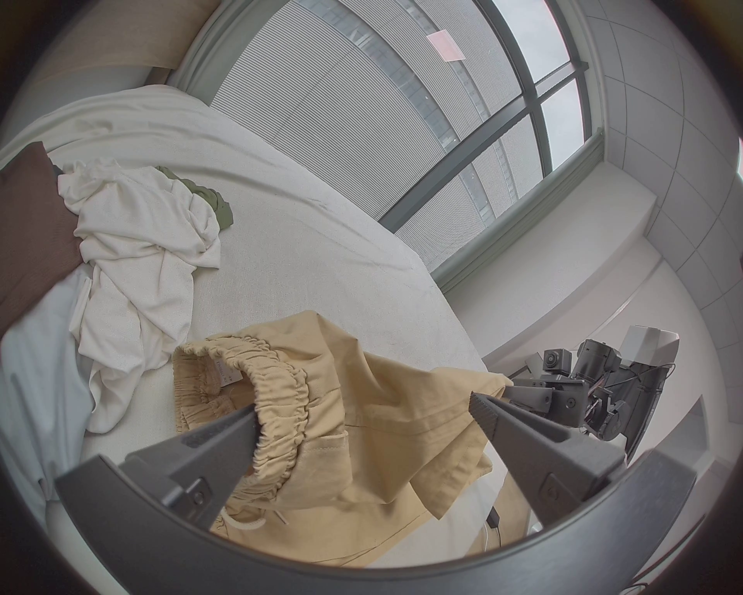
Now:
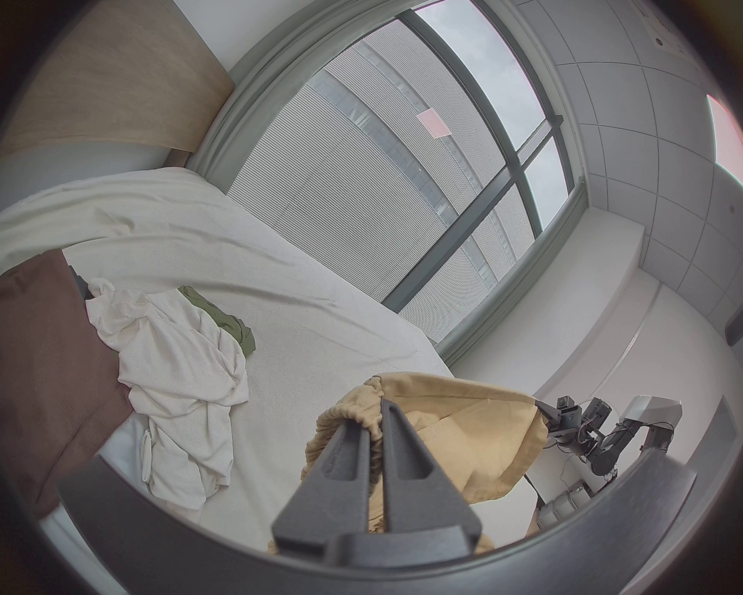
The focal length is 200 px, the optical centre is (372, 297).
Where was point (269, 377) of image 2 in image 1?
[247, 251]
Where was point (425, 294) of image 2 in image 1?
[421, 217]
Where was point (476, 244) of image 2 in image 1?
[477, 174]
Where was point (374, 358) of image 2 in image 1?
[366, 261]
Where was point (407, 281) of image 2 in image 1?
[403, 201]
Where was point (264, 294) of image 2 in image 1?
[247, 183]
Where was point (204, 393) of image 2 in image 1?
[162, 238]
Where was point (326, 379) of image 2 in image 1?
[312, 265]
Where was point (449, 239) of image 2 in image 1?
[452, 161]
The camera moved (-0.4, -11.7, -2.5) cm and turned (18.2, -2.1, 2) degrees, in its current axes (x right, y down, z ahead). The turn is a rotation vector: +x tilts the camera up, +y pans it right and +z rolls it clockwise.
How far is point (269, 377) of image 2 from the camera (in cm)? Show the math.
Match in image 1: (247, 251)
Lens distortion: too large to triangulate
Estimated depth ≈ 32.1 cm
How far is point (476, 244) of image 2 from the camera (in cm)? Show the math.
Match in image 1: (477, 174)
Lens distortion: too large to triangulate
Estimated depth ≈ 149.1 cm
